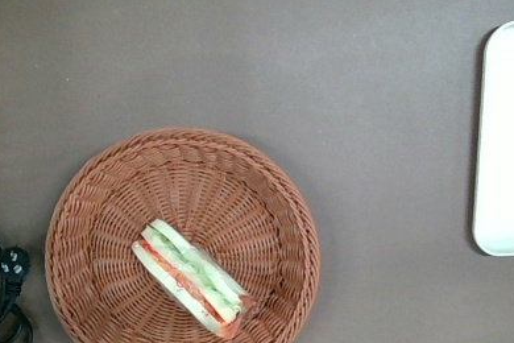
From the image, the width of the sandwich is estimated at 5.3 cm.
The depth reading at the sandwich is 51.1 cm.
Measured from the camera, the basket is 57.2 cm away.
